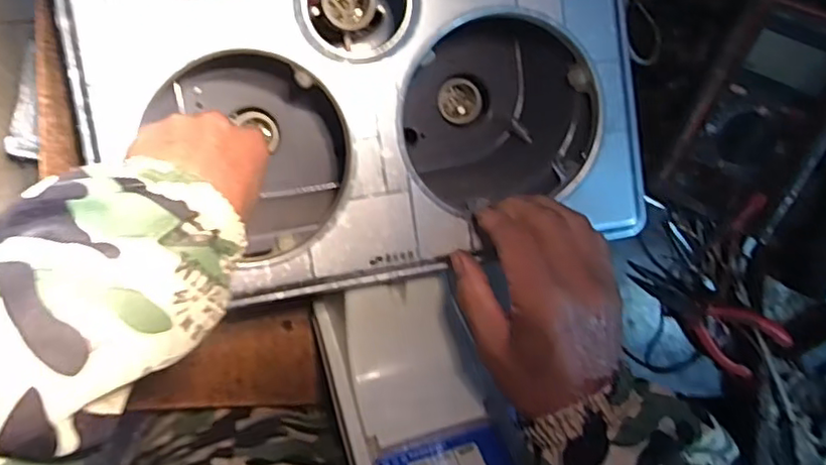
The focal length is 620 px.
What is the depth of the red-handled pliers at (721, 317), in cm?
58.3
